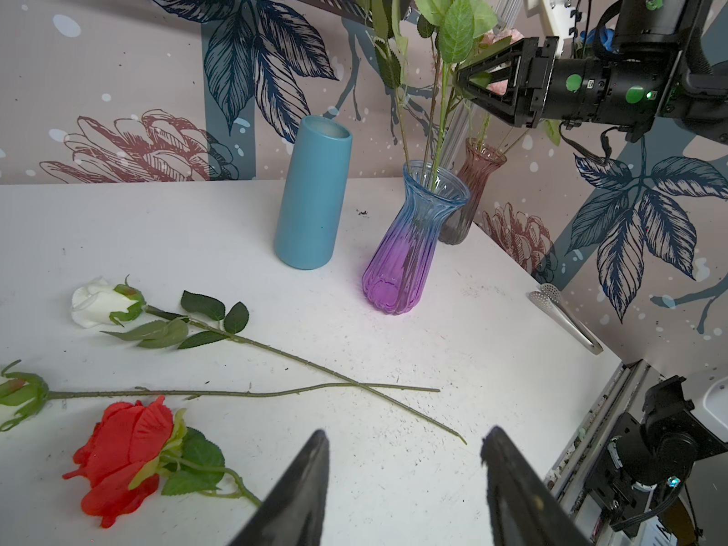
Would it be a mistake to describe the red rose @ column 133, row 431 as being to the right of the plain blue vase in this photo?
yes
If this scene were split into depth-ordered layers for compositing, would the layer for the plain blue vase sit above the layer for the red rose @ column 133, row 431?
no
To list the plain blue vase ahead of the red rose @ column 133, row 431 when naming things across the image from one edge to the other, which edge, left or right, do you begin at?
right
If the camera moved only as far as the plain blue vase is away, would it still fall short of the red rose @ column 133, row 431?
no
